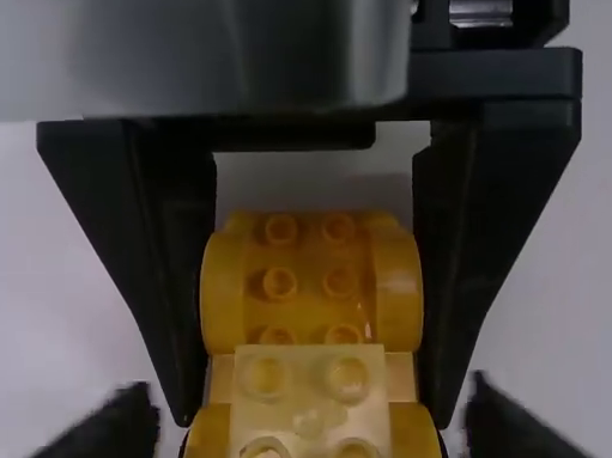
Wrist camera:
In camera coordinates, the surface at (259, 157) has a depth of 175 millimetres.
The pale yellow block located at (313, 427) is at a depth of 93 millimetres.
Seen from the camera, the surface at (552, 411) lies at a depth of 129 millimetres.
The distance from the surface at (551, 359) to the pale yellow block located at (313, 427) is 82 millimetres.
